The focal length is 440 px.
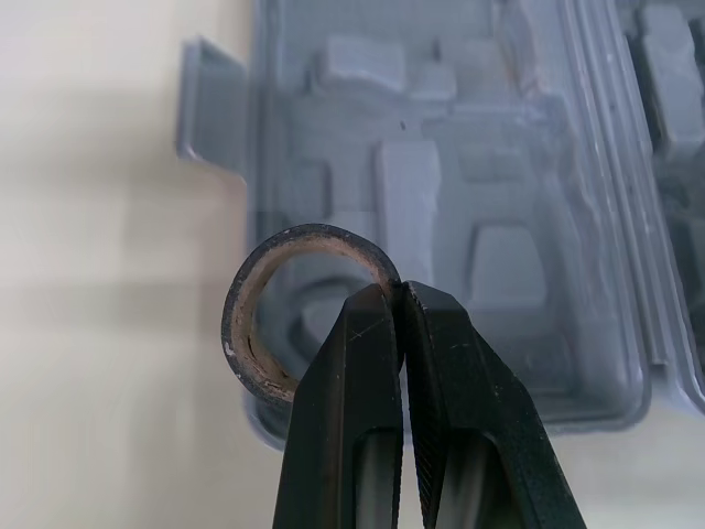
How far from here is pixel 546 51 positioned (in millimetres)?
166

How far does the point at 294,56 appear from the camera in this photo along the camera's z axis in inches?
6.26

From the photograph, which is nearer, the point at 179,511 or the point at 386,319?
the point at 386,319

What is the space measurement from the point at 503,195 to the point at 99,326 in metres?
0.140

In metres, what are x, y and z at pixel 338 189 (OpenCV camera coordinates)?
(-0.005, -0.025, 0.147)

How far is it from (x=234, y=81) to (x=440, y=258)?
88 millimetres

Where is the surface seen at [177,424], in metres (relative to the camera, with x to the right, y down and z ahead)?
(-0.052, 0.048, 0.126)

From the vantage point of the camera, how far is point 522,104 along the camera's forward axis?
164mm

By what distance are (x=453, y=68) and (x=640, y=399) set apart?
0.128m

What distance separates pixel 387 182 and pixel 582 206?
0.070 metres

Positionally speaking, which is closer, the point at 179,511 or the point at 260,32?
the point at 179,511

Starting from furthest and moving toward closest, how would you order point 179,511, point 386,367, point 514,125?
1. point 514,125
2. point 179,511
3. point 386,367

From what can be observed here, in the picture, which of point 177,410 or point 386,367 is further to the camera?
point 177,410

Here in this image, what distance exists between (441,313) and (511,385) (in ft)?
0.058

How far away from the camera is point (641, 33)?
17.0cm

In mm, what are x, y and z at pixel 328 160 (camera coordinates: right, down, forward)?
(-8, -35, 149)

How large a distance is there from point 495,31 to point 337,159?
0.087 m

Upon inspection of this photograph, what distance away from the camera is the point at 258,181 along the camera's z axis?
13.4 cm

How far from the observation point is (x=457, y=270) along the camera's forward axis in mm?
143

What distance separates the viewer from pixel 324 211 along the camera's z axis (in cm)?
14.4

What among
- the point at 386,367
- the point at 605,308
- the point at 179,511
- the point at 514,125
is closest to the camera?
the point at 386,367

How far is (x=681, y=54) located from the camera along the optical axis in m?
0.166

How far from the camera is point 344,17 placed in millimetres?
169
